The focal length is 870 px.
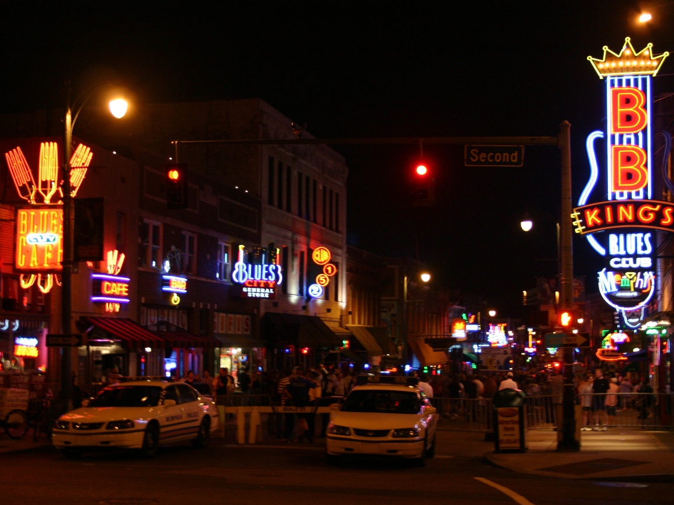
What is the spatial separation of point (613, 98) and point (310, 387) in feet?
42.3

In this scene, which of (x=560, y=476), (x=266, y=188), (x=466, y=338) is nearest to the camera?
(x=560, y=476)

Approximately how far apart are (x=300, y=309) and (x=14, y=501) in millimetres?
34176

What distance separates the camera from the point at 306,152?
46.5 meters

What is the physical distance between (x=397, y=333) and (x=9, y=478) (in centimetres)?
4889

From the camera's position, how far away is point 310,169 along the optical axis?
4733 centimetres

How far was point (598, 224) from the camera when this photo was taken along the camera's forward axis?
25.5 metres

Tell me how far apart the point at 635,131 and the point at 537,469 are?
13931 millimetres

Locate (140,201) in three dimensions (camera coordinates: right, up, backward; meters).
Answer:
(-6.87, 1.78, -30.42)

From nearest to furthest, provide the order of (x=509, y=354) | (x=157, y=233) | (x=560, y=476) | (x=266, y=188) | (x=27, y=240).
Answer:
(x=560, y=476), (x=27, y=240), (x=157, y=233), (x=266, y=188), (x=509, y=354)

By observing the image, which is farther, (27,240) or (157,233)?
(157,233)

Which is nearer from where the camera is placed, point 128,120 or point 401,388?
point 401,388

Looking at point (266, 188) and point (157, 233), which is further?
point (266, 188)

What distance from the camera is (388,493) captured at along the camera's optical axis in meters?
12.4

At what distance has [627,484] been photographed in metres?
14.1

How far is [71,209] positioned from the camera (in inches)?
827

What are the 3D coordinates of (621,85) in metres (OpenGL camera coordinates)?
(8.57, 5.03, -26.40)

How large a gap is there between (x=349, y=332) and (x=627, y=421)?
2850cm

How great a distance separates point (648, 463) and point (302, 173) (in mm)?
32055

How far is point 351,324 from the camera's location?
53.2 m

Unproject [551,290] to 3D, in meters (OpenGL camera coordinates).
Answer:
(12.78, -2.27, -52.31)

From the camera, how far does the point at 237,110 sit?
40314 millimetres

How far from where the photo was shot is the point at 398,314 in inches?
2417
